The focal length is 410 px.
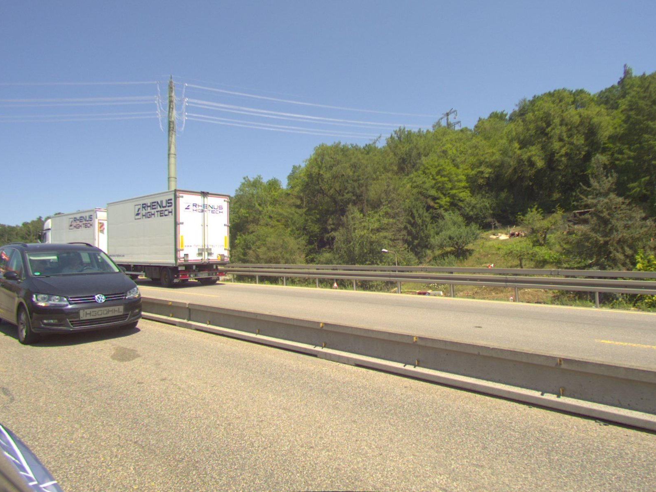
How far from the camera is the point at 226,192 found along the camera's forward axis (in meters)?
17.3

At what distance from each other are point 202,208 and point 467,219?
61438 millimetres

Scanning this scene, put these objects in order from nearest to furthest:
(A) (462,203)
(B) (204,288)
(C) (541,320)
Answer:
(C) (541,320) < (B) (204,288) < (A) (462,203)

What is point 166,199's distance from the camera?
17464mm

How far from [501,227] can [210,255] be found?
60883 millimetres

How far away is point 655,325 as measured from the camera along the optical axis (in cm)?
734

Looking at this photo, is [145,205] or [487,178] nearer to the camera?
[145,205]

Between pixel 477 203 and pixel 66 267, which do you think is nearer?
pixel 66 267

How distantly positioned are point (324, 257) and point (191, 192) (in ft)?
150

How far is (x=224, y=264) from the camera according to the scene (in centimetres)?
1718

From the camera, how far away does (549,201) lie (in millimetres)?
63840

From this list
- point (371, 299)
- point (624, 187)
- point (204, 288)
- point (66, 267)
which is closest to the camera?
point (66, 267)

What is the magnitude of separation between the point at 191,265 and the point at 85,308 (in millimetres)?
8351

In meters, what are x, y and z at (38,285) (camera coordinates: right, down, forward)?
(-5.25, 0.70, 7.59)

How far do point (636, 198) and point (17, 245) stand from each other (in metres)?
55.6

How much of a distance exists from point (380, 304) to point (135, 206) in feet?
45.8

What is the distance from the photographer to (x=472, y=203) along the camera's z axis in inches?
2749

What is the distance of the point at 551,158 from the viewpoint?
65.3 meters

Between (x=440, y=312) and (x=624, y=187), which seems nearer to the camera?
(x=440, y=312)

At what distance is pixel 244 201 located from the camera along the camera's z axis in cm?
1796

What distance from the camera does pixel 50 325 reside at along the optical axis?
7.36 metres

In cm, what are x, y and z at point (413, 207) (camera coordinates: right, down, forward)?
(1282, -560, 6119)

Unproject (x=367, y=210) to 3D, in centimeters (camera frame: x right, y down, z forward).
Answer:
(642, -549, 6572)
